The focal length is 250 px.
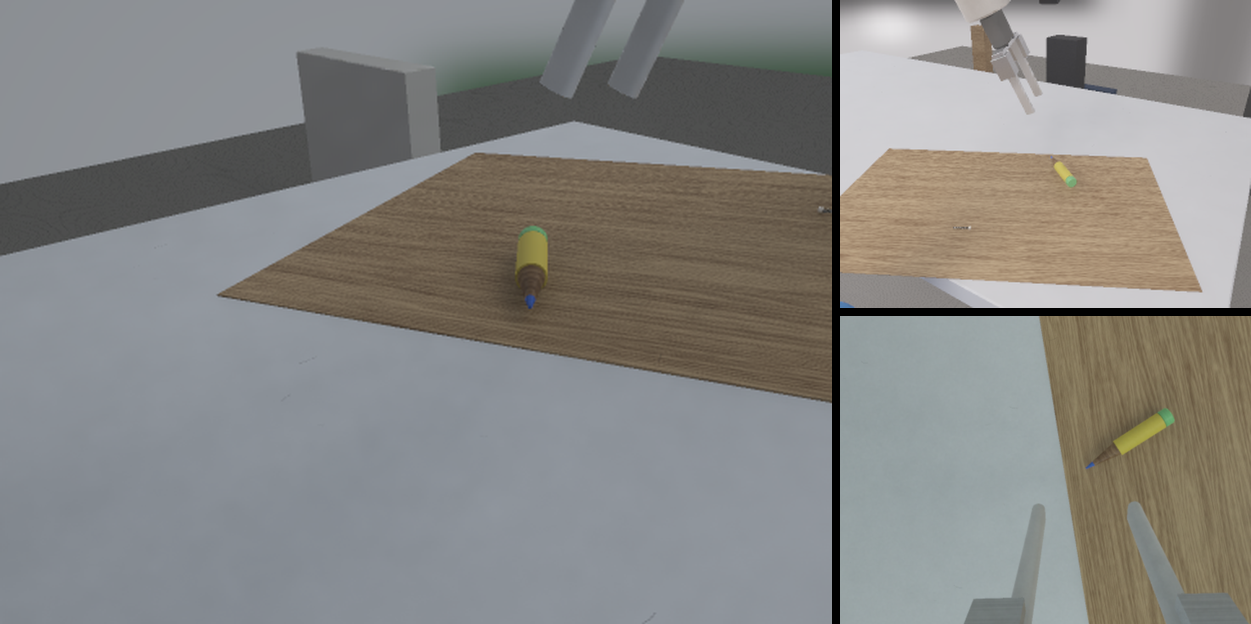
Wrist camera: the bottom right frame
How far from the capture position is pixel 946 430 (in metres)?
0.326

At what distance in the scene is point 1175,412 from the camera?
0.248 meters

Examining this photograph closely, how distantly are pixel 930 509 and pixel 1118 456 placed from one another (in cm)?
23.8

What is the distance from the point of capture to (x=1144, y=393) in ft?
0.839

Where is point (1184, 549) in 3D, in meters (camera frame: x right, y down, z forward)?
(0.141, 0.079, 0.250)

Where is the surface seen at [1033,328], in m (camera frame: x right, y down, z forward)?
(-0.014, -0.166, 0.290)

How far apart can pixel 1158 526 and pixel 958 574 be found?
0.240 meters

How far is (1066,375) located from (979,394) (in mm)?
108

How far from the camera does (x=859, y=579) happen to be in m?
0.369

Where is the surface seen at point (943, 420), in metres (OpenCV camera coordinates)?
(-0.125, -0.062, 0.328)

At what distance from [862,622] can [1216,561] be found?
17.17 inches

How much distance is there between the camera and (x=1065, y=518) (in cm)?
28.6

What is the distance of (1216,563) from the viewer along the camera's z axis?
24.1 cm

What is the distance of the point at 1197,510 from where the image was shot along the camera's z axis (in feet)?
0.803

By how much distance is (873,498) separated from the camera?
0.360m

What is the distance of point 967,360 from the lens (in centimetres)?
31.6
